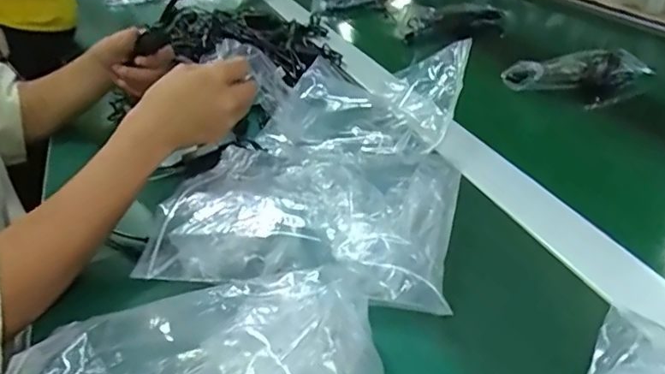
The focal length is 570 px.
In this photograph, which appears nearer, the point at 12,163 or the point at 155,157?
the point at 155,157

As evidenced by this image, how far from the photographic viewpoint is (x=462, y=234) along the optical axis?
0.617 m

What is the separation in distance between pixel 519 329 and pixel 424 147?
0.246 meters

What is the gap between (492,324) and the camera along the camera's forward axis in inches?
25.57

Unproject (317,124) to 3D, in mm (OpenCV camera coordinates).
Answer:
(-16, -70, 641)

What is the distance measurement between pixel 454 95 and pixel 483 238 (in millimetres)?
158

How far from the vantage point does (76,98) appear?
2.712 feet

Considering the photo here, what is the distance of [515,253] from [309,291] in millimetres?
353

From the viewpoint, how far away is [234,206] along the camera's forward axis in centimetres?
46.1

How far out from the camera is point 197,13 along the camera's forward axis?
1.026 m

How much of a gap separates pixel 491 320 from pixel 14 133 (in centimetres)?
64.4

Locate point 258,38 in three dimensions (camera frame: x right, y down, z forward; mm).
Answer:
(-115, -228, 883)

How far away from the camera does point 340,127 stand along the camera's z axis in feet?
2.178

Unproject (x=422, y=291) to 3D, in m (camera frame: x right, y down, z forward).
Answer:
(0.065, 0.076, 0.416)

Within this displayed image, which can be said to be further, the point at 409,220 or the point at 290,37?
the point at 290,37

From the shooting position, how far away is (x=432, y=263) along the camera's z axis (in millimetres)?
434

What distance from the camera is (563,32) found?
110.9 cm

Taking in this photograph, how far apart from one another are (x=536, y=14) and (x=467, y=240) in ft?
2.469

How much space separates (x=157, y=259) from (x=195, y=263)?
1.39 inches

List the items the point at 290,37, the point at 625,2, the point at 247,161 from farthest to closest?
the point at 625,2
the point at 290,37
the point at 247,161

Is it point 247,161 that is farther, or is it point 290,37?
point 290,37

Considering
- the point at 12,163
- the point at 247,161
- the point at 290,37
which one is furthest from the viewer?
the point at 290,37

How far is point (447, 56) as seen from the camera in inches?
25.78
